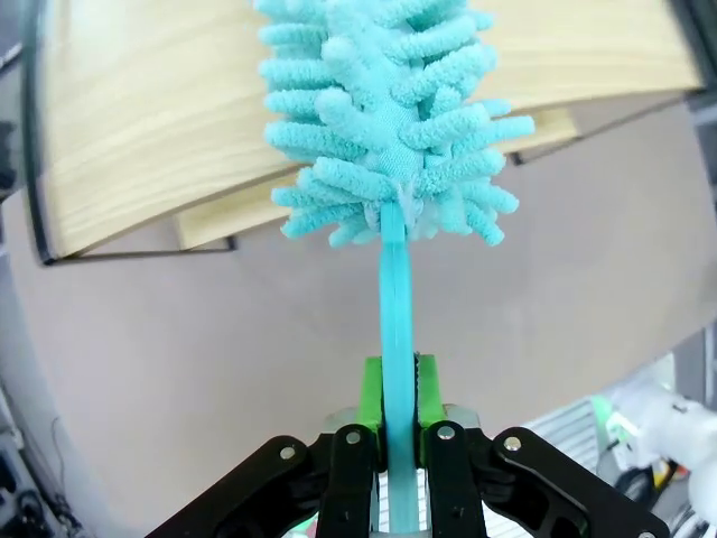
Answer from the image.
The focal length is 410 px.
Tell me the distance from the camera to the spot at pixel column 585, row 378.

54.6 cm

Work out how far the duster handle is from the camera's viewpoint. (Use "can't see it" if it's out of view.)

11.7 cm

